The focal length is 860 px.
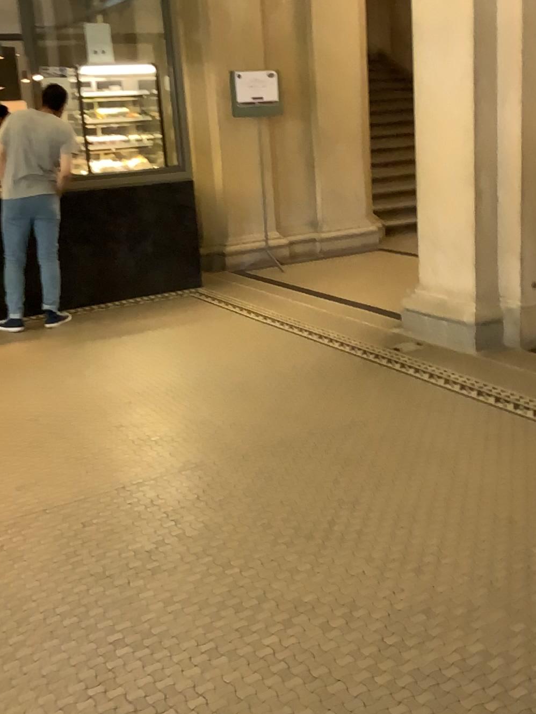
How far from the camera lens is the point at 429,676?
87.4 inches

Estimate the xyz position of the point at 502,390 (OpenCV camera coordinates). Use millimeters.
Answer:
(1156, 163, 4228)

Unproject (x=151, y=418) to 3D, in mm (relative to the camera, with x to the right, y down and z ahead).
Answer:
(-564, 297, 4253)

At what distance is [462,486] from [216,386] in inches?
69.5

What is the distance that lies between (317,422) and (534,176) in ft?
6.36

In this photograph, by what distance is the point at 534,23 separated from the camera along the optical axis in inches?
178

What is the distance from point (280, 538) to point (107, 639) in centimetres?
71

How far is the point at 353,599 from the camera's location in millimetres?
2581

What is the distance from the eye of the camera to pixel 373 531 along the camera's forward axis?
2.98m

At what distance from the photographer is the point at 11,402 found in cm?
466

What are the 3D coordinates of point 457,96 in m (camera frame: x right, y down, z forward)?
(1.07, -1.47, 4.78)

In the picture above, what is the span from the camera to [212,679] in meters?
2.29

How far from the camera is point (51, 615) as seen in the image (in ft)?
8.63

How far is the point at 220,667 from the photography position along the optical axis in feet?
7.64

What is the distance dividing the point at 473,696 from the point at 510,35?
3649mm

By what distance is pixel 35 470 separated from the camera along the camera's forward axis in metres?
3.72
